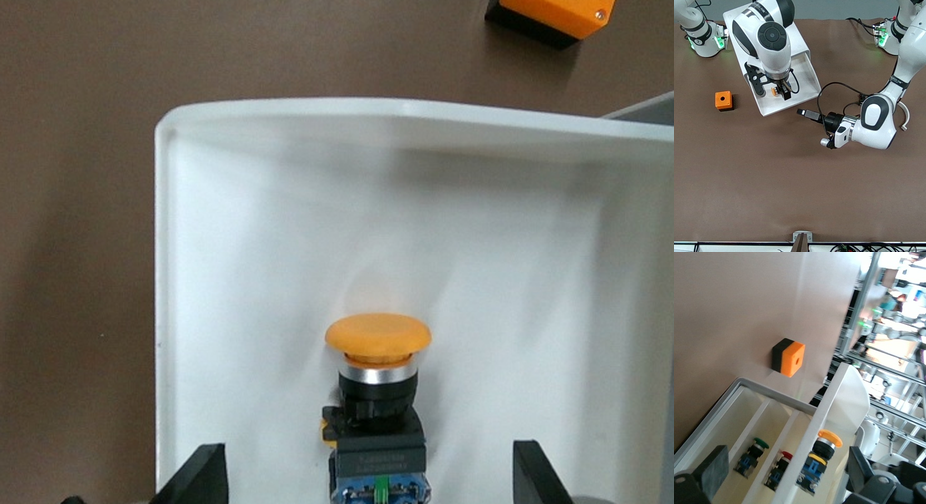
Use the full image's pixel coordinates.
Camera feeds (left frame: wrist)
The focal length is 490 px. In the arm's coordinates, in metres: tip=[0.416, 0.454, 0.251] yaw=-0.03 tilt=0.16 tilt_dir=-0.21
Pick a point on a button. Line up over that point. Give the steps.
Button: pixel (378, 425)
Going straight down, the gripper lands at: (366, 437)
Error right in the picture ≈ 0.004 m
Error up in the picture ≈ 0.002 m
Picture right, in the arm's axes = (cos(yaw), sin(yaw)) = (cos(-0.03), sin(-0.03)) = (1.000, -0.030)
Picture up, in the arm's axes = (-sin(yaw), cos(yaw)) = (0.030, 1.000)
Move = error right * picture right + error up * picture up = 0.004 * (1.000, -0.030) + 0.002 * (0.030, 1.000) = (0.004, 0.002) m
Goal = tip + move = (0.416, 0.454) + (0.004, 0.002) = (0.420, 0.456) m
Distance to move = sqrt(0.004^2 + 0.002^2) = 0.004 m
Already lined up (within 0.02 m)? 0.004 < 0.02, so yes
